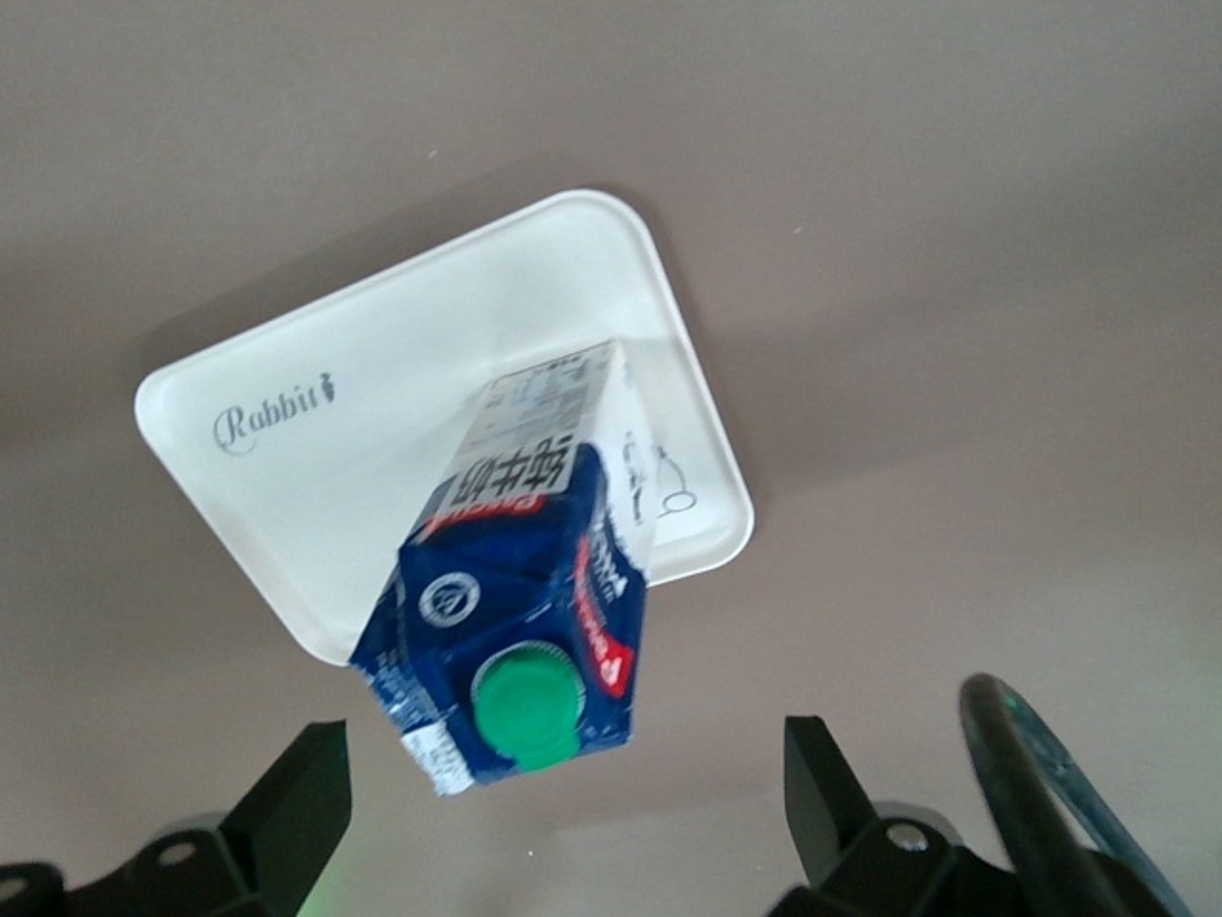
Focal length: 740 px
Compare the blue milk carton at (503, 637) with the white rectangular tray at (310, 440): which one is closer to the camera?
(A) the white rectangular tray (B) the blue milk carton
(B)
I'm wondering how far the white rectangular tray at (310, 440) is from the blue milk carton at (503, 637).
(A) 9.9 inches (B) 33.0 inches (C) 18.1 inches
(A)
